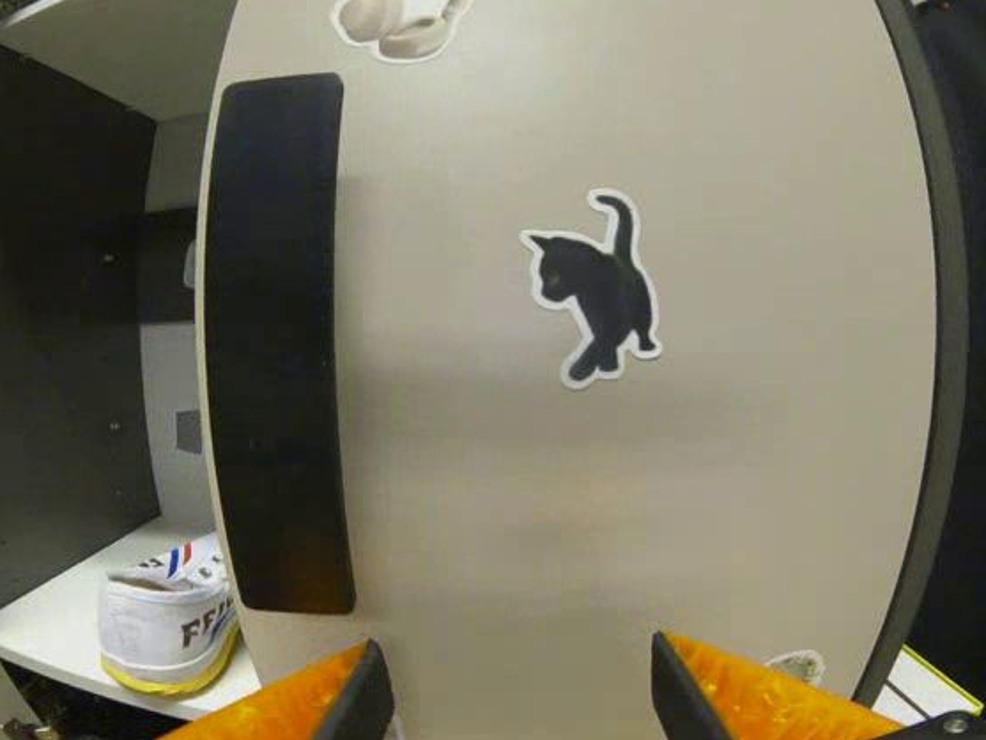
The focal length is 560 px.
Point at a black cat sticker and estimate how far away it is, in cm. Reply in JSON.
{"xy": [595, 287], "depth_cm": 15.8}
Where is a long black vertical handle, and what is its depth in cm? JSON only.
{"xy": [278, 340], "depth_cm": 12.0}
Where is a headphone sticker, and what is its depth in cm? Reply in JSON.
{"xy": [402, 13], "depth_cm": 14.4}
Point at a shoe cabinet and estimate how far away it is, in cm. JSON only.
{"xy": [55, 316], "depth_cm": 39.8}
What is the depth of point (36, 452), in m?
0.365
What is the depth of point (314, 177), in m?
0.115
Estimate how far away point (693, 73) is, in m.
0.151
